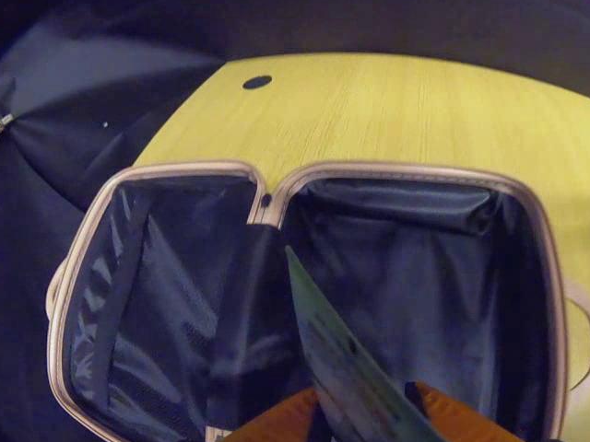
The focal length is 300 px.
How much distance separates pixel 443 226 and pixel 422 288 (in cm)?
6.9

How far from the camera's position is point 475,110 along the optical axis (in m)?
0.35

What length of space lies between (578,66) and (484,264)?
56.3cm

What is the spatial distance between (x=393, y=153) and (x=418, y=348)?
25.4 cm

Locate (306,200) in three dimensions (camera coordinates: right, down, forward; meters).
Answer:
(0.010, -0.022, 0.271)

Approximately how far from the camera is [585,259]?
0.20 metres

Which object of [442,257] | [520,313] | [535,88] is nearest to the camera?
[520,313]

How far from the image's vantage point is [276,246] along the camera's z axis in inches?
8.68

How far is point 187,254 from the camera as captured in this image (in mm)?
270

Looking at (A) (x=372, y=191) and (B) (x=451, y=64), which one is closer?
(A) (x=372, y=191)

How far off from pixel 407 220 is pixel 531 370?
0.600ft

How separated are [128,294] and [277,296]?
0.597 feet

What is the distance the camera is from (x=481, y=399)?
16.0 cm

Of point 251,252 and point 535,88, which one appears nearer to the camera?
point 251,252

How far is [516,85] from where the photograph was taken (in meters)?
0.38

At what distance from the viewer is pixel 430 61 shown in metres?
0.45

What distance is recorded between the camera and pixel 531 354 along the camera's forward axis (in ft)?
0.46

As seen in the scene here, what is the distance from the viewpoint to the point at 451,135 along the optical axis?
0.33 metres

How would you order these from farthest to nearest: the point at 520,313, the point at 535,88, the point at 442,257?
the point at 535,88 → the point at 442,257 → the point at 520,313

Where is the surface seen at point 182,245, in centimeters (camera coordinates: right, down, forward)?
(-11.3, 2.4, 27.7)

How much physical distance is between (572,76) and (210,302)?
74.7 centimetres

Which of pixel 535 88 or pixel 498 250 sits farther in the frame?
pixel 535 88

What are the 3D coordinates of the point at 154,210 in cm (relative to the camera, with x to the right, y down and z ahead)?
(-16.2, -1.7, 31.1)
